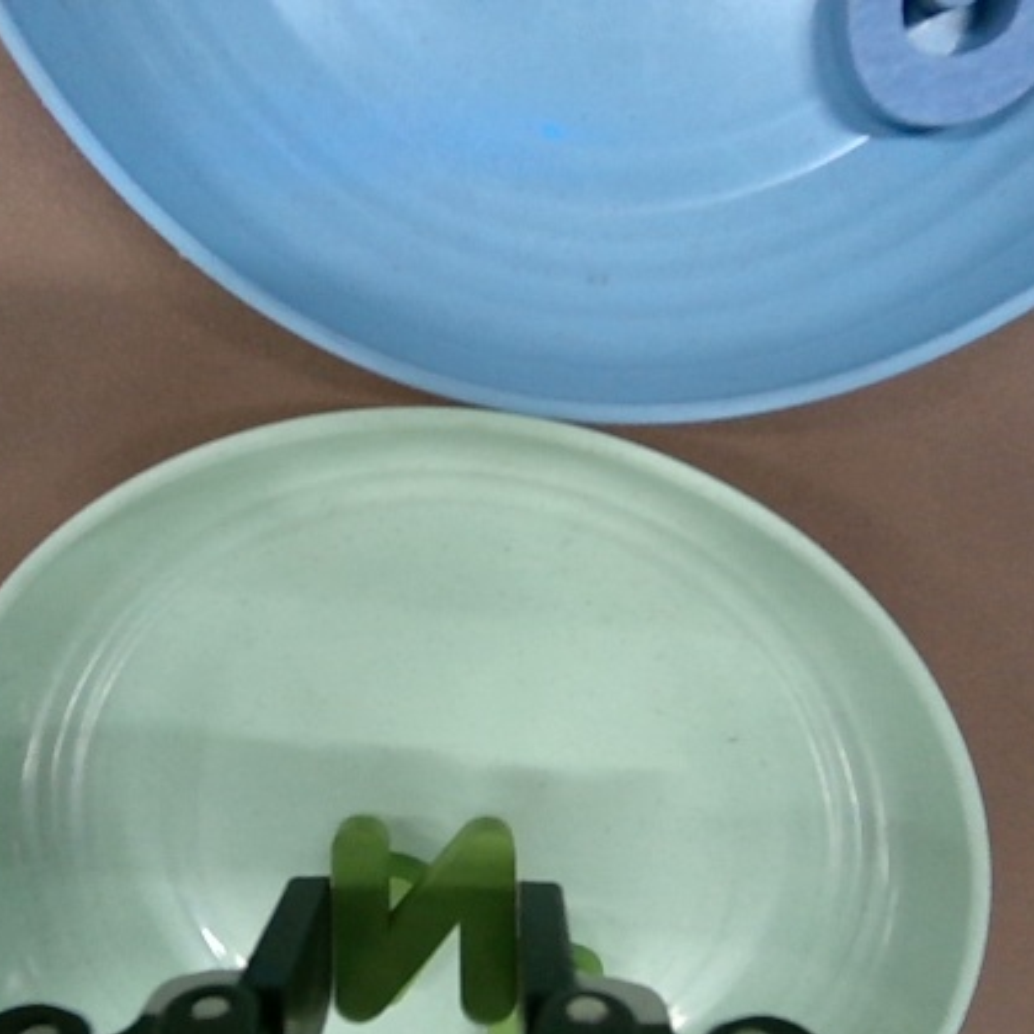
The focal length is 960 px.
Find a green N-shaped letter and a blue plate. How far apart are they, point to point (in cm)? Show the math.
Green N-shaped letter: pixel (466, 892), depth ~ 14.8 cm
Blue plate: pixel (609, 210), depth ~ 15.0 cm
Offset across the image ~ 10.9 cm
Depth offset = 15.0 - 14.8 = 0.2 cm
Straight-line distance = sqrt(offset across the image**2 + depth offset**2) = sqrt(10.9**2 + 0.2**2) = 10.9 cm
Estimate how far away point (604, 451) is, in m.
0.145
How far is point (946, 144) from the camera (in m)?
0.142
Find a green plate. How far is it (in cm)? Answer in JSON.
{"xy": [429, 621], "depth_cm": 17.7}
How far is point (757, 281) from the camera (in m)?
0.148
